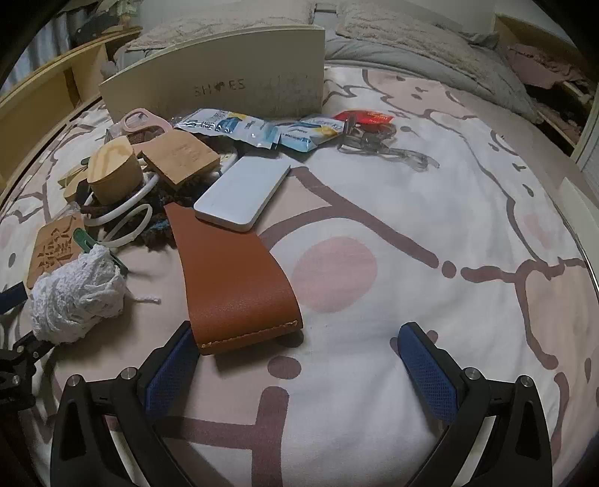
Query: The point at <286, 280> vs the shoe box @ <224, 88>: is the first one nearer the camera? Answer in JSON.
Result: {"result": true}
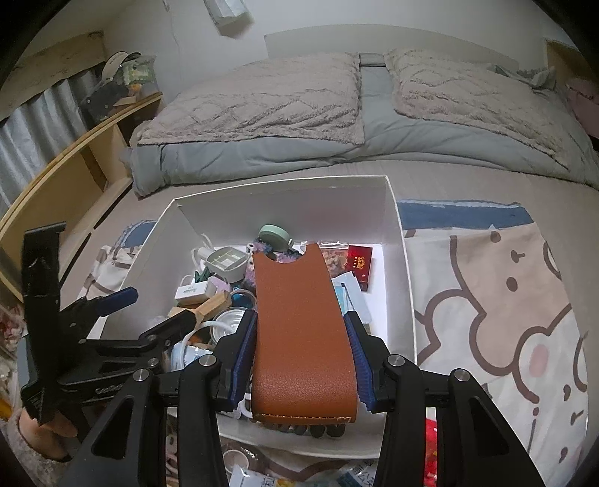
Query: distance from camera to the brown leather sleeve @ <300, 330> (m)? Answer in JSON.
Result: {"result_m": 0.102}
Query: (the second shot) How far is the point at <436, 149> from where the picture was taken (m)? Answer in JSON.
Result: {"result_m": 0.479}
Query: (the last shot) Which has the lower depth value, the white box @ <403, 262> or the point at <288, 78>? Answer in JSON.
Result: {"result": "white box @ <403, 262>"}
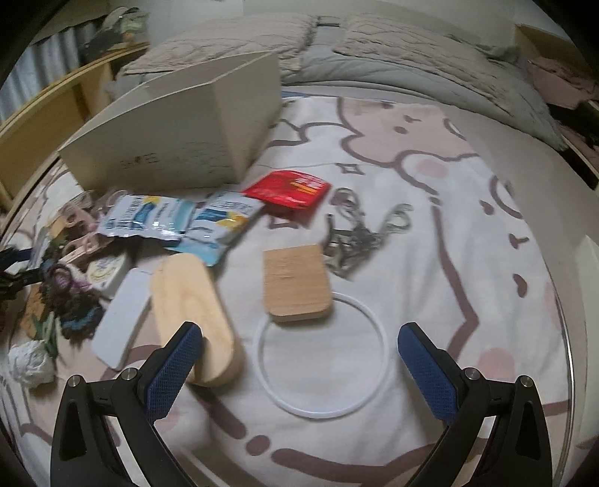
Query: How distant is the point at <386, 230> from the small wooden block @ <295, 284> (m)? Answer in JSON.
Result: {"result_m": 0.091}
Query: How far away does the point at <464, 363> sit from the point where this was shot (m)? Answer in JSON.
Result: {"result_m": 0.111}
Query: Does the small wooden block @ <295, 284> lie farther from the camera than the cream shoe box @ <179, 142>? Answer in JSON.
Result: {"result": false}
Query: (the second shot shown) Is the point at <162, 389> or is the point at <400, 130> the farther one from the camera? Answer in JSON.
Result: {"result": "point at <400, 130>"}
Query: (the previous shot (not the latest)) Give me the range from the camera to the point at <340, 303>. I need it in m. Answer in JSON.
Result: {"result_m": 0.219}
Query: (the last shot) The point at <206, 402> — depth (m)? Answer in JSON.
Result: {"result_m": 0.107}
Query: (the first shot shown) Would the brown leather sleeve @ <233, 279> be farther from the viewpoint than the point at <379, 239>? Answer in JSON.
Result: {"result": false}
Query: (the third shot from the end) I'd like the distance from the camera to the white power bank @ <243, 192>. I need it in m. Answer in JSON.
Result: {"result_m": 0.140}
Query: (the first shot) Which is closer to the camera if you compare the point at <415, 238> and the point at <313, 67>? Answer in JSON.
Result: {"result": "point at <415, 238>"}
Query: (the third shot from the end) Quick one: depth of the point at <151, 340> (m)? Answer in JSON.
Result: {"result_m": 0.094}
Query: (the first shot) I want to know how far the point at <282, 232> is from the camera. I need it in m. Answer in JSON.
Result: {"result_m": 0.135}
